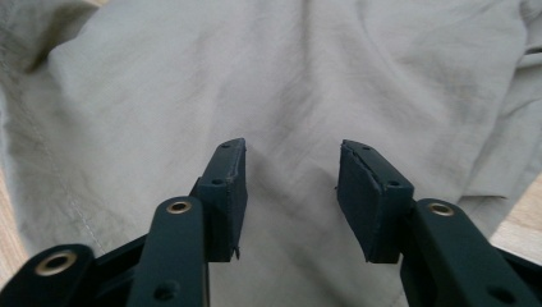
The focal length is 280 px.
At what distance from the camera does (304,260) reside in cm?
12.3

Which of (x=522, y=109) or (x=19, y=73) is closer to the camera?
(x=522, y=109)

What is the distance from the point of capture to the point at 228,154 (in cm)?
9.1

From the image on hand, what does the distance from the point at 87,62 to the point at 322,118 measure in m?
0.158

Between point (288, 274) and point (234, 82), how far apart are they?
107 millimetres

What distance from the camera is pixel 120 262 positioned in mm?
63

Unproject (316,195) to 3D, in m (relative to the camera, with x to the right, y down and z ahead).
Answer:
(0.019, 0.018, 0.117)

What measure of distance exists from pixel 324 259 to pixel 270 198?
3.3 centimetres

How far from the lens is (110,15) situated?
0.664 ft

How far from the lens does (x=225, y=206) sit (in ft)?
0.239

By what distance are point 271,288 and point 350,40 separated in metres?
0.142

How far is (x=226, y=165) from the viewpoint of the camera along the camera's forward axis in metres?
0.083

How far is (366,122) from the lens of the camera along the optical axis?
0.441 ft

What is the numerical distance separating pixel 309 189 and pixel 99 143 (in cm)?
11.9

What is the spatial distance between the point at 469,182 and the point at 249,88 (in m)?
0.114

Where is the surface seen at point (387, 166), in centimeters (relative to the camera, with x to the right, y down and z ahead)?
(3.4, 0.4, 8.0)

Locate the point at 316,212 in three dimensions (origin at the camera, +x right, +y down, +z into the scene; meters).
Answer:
(0.019, 0.024, 0.113)

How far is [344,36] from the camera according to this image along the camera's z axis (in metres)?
0.167

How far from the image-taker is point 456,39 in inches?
6.27
